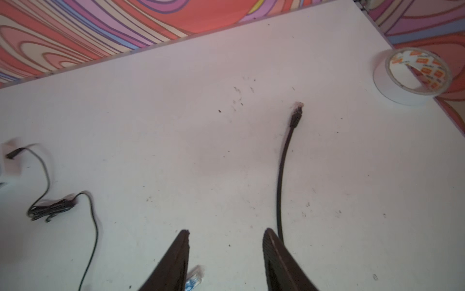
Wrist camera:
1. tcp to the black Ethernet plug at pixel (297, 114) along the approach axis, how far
About 8 inches.
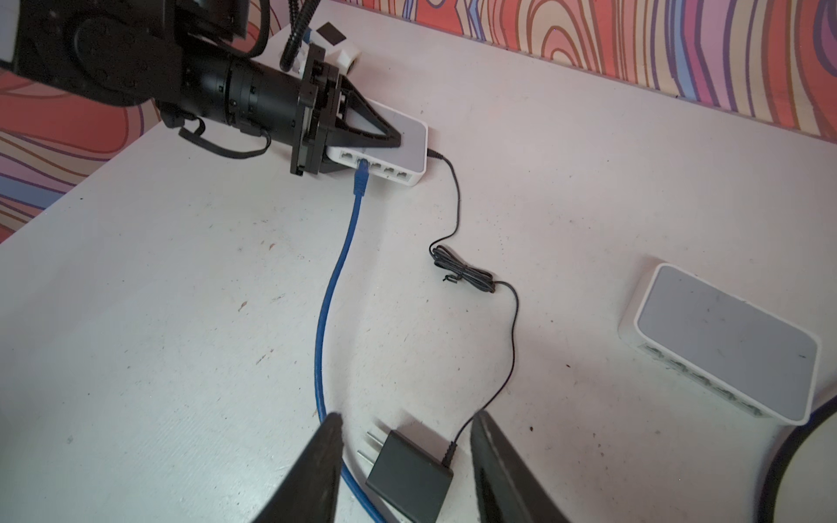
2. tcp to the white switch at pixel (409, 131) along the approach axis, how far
About 11 inches.
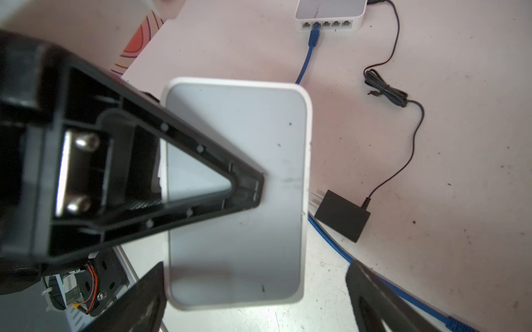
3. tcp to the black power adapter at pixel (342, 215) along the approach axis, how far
About 4 inches.
